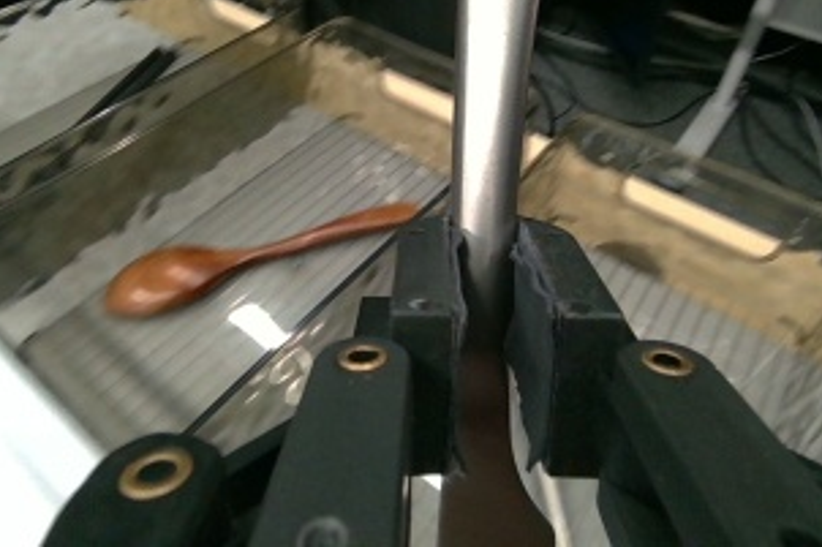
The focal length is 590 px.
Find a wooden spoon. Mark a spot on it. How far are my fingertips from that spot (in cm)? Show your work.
Where the fingertips would meet: pixel (467, 255), depth: about 11.2 cm
Wooden spoon: pixel (170, 276), depth: about 31.3 cm
Forward = object depth - fingertip depth = 31.3 - 11.2 = 20.1 cm
Right of the fingertips: about -14.2 cm
Down from the fingertips: about 2.3 cm
Straight-line distance = sqrt(forward^2 + right^2 + down^2) = sqrt(20.1^2 + (-14.2)^2 + 2.3^2) = 24.7 cm
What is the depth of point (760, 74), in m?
1.69
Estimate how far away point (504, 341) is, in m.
0.10
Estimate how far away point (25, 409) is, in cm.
27.9
